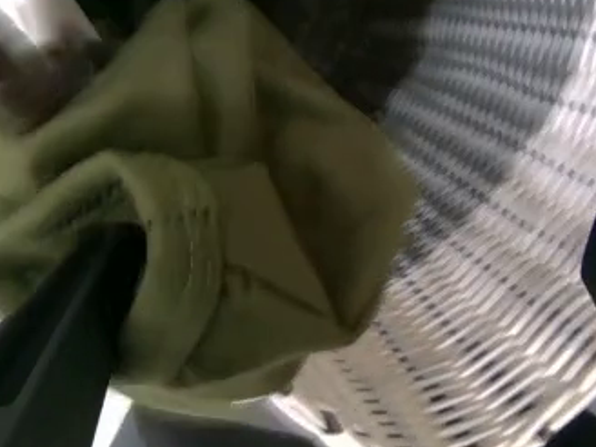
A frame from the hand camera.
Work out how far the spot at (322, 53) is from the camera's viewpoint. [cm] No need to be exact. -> About 55 cm.
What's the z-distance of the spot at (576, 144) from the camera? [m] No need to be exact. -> About 0.34 m from the camera.
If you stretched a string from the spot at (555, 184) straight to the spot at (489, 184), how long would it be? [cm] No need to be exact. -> Roughly 5 cm in a straight line.
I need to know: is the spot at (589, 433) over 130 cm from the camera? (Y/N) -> N.
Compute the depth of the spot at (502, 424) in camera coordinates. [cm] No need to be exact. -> Close to 29 cm.
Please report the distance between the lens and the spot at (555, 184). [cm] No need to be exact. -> It's roughly 34 cm from the lens.
